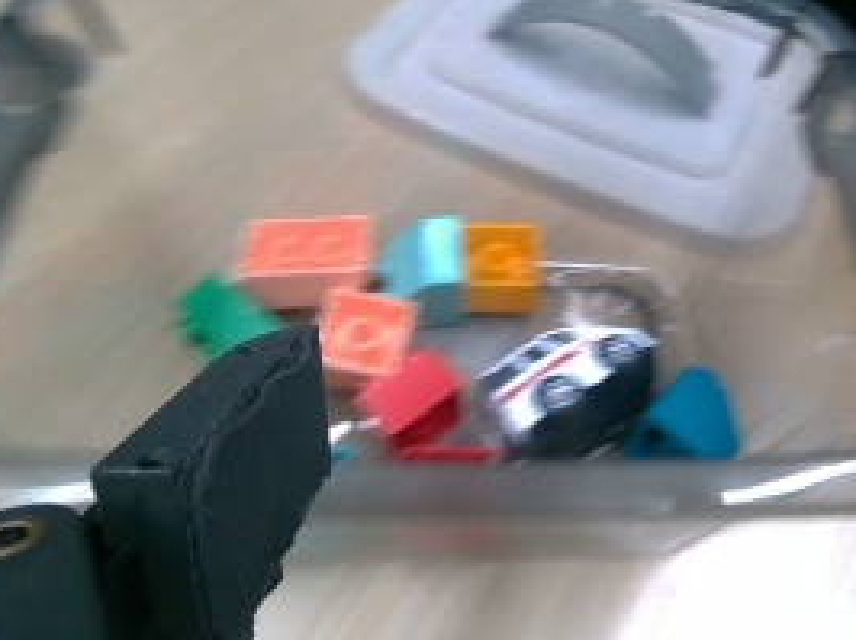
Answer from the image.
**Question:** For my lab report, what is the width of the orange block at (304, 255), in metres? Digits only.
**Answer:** 0.036

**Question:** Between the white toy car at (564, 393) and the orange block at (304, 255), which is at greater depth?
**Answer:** orange block

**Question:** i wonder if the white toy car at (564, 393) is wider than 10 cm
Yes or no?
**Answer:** No

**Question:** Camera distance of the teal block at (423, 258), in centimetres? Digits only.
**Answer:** 26.5

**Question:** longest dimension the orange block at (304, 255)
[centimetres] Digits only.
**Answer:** 5.1

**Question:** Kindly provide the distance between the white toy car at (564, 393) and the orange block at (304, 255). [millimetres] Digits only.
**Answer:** 120

